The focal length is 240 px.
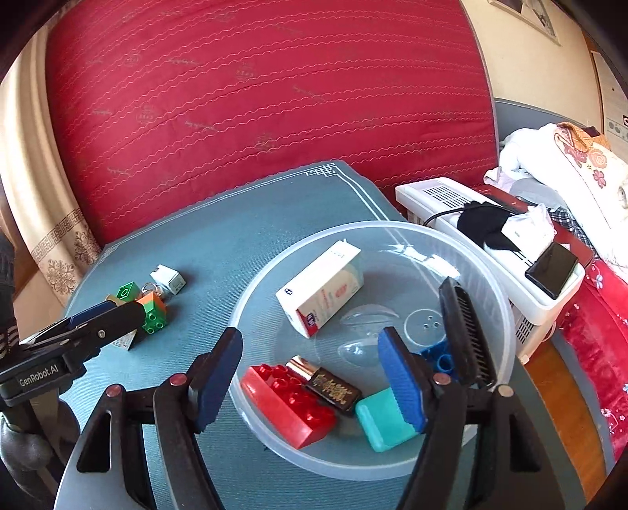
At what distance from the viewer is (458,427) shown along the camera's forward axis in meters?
0.05

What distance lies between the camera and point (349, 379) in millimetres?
165

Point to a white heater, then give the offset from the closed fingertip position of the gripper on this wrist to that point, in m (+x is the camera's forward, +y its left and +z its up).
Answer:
[490,254], offset (0.229, -0.337, 0.063)

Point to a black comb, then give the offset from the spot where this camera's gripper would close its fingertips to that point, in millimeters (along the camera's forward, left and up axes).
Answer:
[467,333], offset (-3, -100, -5)

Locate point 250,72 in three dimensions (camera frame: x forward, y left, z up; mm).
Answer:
(482, 160, 534)

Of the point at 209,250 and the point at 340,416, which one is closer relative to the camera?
the point at 340,416

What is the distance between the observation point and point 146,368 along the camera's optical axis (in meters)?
0.21

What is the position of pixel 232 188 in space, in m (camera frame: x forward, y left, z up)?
(0.581, 0.197, 0.207)

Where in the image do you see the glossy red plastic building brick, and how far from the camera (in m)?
[290, 404], 0.129 m

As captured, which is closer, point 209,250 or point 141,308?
point 141,308

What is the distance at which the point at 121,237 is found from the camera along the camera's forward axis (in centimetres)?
58.4

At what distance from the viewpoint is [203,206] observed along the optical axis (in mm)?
544

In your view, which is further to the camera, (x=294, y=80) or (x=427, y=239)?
(x=294, y=80)

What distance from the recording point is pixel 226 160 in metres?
0.60

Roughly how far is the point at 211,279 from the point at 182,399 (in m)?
0.26

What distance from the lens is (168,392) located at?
0.06 m

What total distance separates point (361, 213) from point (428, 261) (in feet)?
0.50

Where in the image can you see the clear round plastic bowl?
(392,235)

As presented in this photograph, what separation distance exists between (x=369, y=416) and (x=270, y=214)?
35.1 cm

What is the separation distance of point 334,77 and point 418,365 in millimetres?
728

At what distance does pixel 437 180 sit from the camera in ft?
2.07
